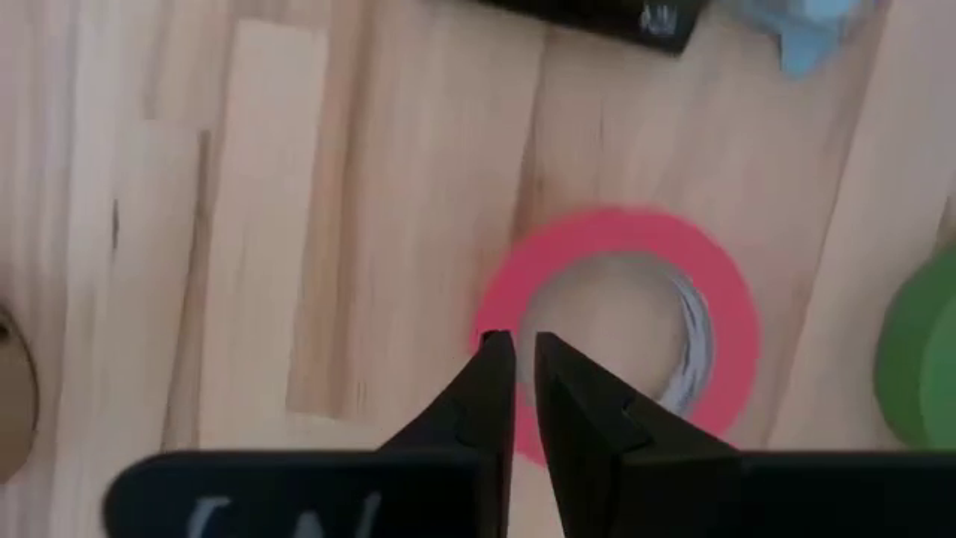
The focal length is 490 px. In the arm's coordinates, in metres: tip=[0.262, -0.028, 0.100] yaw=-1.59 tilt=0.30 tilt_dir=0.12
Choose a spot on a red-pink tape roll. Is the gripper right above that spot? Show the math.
Red-pink tape roll: at (628, 320)
Spot straight below the gripper: (517, 307)
Error right in the picture ≈ 0.052 m
Error up in the picture ≈ -0.009 m
Picture right, in the arm's axes = (cos(yaw), sin(yaw)) = (cos(-1.59), sin(-1.59)) = (-0.019, -1.000)
Picture up, in the arm's axes = (-sin(yaw), cos(yaw)) = (1.000, -0.019)
Move = error right × picture right + error up × picture up = 0.052 × (-0.019, -1.000) + (-0.009) × (1.000, -0.019) = (-0.010, -0.052) m
New position = tip + move = (0.262, -0.028) + (-0.010, -0.052) = (0.252, -0.080) m
Length of the move = √((-0.010)² + (-0.052)²) = 0.053 m
Lined up (within 0.02 m)? 0.053 ≥ 0.02, so no
